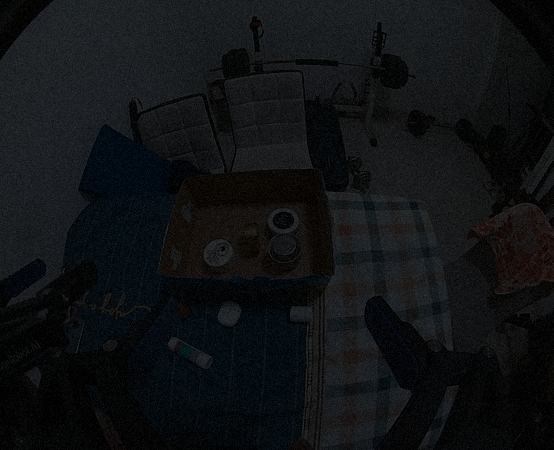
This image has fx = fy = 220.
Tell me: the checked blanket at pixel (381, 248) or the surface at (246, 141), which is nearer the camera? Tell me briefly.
the checked blanket at pixel (381, 248)
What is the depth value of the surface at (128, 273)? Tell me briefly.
482 millimetres or so.
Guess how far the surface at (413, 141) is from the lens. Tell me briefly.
About 1765 millimetres from the camera.
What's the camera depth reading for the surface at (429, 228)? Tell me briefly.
Somewhere near 495 millimetres.
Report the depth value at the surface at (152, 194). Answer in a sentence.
It's 628 millimetres away.
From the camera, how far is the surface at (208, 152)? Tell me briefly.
Somewhere near 1017 millimetres.
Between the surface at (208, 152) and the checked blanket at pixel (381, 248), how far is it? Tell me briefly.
Looks like 894 millimetres.
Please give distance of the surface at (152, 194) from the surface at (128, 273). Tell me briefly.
Best guess: 271 millimetres.
